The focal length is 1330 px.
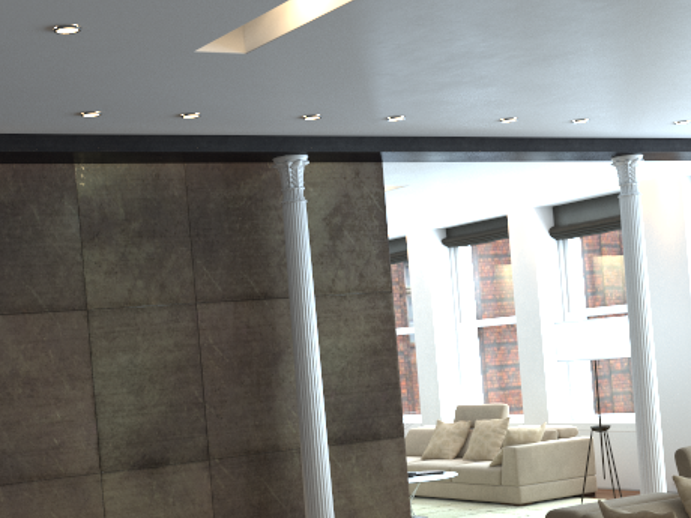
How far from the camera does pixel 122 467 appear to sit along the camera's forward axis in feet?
26.4

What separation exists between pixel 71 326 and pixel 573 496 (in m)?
6.89

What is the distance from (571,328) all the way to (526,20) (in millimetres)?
6690

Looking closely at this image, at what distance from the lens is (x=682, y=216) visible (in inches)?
510

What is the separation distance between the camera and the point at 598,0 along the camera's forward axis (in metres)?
5.86

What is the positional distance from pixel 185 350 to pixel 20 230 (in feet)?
4.28

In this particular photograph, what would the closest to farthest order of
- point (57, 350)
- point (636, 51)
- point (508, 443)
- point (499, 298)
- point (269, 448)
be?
point (636, 51)
point (57, 350)
point (269, 448)
point (508, 443)
point (499, 298)

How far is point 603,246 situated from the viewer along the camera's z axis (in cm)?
1432

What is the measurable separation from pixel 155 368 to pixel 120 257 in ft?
2.38

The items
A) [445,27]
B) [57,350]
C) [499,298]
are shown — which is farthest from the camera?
[499,298]

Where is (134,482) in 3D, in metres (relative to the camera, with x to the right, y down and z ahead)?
(-1.30, 1.38, 8.07)

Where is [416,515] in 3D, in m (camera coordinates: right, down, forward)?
(0.67, 2.41, 12.48)

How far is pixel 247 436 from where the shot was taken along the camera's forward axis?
8.55m

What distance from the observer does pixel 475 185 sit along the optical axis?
12.1 m

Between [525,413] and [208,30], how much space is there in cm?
988

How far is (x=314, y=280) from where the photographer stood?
8.97 meters

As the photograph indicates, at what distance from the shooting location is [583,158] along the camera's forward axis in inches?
401

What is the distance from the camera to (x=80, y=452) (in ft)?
25.9

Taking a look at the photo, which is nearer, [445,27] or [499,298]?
[445,27]

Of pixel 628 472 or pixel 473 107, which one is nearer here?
pixel 473 107

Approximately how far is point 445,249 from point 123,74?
10.3 metres

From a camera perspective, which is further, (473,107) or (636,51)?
(473,107)

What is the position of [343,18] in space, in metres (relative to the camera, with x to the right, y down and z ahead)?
(-0.02, -0.99, 5.68)
